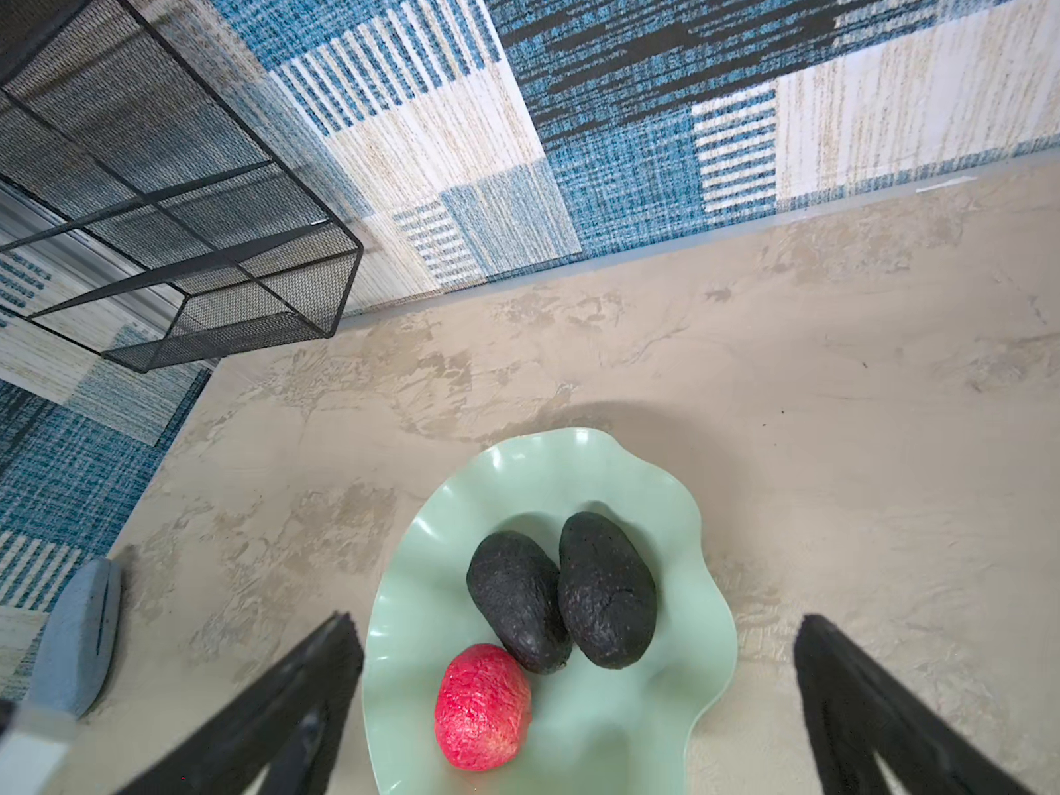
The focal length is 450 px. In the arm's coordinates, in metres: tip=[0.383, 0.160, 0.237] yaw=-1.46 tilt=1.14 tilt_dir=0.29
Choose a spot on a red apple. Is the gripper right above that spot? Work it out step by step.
Red apple: pixel (484, 693)
Spot straight below the gripper: (691, 704)
Offset right in the image ≈ -0.115 m
Offset up in the image ≈ 0.008 m
Image right, in the arm's axes = (cos(yaw), sin(yaw)) = (cos(-1.46), sin(-1.46)) = (0.111, -0.994)
Image up, in the arm's axes = (-sin(yaw), cos(yaw)) = (0.994, 0.111)
Move = offset right × image right + offset up × image up = -0.115 × (0.111, -0.994) + 0.008 × (0.994, 0.111) = (-0.005, 0.115) m
New position = tip + move = (0.383, 0.160) + (-0.005, 0.115) = (0.378, 0.275) m
Length of the move = √((-0.005)² + 0.115²) = 0.115 m
Lined up (within 0.02 m)? 0.115 ≥ 0.02, so no
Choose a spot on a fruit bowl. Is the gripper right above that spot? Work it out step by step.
Fruit bowl: pixel (612, 721)
Spot straight below the gripper: (691, 704)
Offset right in the image ≈ -0.057 m
Offset up in the image ≈ -0.004 m
Image right, in the arm's axes = (cos(yaw), sin(yaw)) = (cos(-1.46), sin(-1.46)) = (0.111, -0.994)
Image up, in the arm's axes = (-sin(yaw), cos(yaw)) = (0.994, 0.111)
Move = offset right × image right + offset up × image up = -0.057 × (0.111, -0.994) + (-0.004) × (0.994, 0.111) = (-0.010, 0.056) m
New position = tip + move = (0.383, 0.160) + (-0.010, 0.056) = (0.373, 0.216) m
Length of the move = √((-0.010)² + 0.056²) = 0.057 m
Lined up (within 0.02 m)? 0.057 ≥ 0.02, so no
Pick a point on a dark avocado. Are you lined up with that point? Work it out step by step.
Dark avocado: pixel (607, 600)
Spot straight below the gripper: (691, 704)
Offset right in the image ≈ -0.038 m
Offset up in the image ≈ 0.046 m
Image right, in the arm's axes = (cos(yaw), sin(yaw)) = (cos(-1.46), sin(-1.46)) = (0.111, -0.994)
Image up, in the arm's axes = (-sin(yaw), cos(yaw)) = (0.994, 0.111)
Move = offset right × image right + offset up × image up = -0.038 × (0.111, -0.994) + 0.046 × (0.994, 0.111) = (0.042, 0.043) m
New position = tip + move = (0.383, 0.160) + (0.042, 0.043) = (0.425, 0.203) m
Length of the move = √(0.042² + 0.043²) = 0.060 m
Lined up (within 0.02 m)? 0.060 ≥ 0.02, so no
